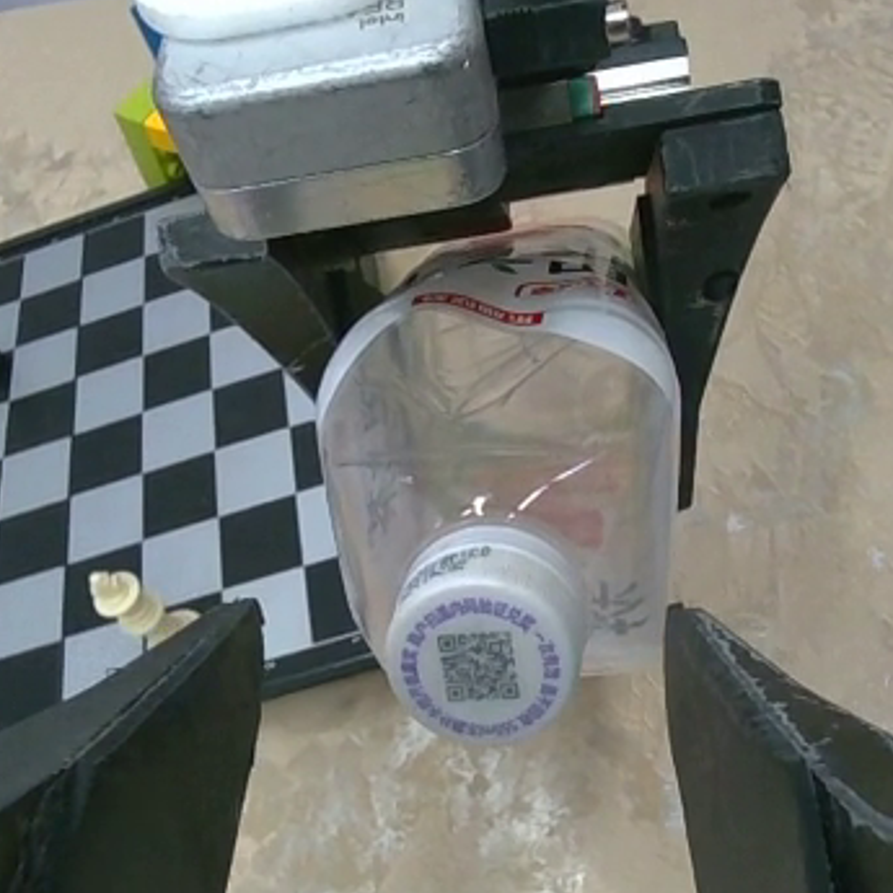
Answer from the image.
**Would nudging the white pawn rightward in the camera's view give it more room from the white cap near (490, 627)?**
no

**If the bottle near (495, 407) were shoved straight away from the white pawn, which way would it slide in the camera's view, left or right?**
right

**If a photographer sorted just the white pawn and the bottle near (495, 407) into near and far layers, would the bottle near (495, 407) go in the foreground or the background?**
the foreground

